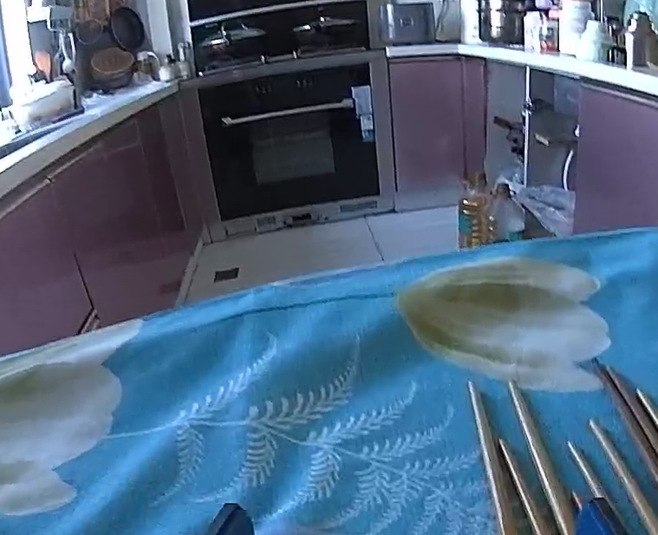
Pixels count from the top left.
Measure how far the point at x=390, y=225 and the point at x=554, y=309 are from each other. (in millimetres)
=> About 2085 millimetres.
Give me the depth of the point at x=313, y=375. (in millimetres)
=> About 262 millimetres from the camera.
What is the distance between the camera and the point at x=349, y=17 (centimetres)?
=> It's roughly 238.8 centimetres from the lens.
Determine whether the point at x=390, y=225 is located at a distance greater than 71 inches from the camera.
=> yep
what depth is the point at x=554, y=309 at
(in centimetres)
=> I'd say 29.4 centimetres.
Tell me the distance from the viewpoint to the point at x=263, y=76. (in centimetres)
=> Roughly 218.8 centimetres from the viewpoint.
